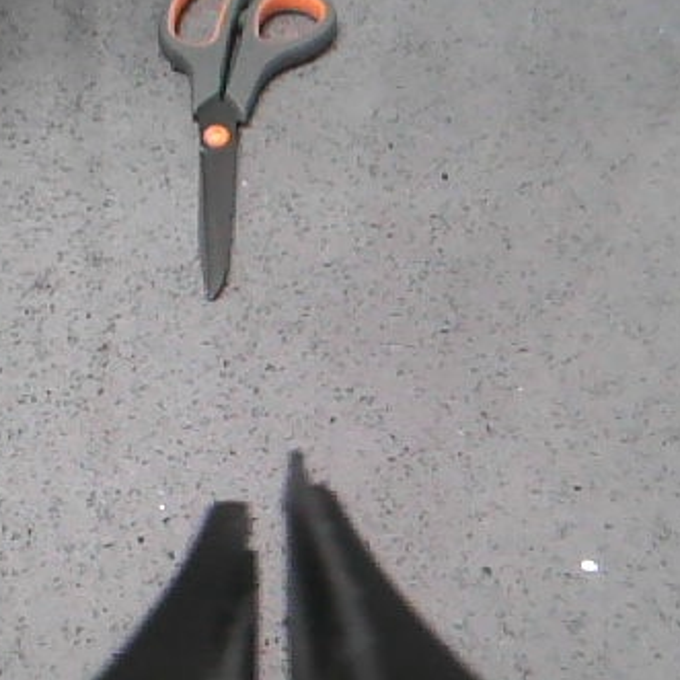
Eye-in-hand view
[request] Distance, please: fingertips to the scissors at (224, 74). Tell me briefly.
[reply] 13.4 in away.
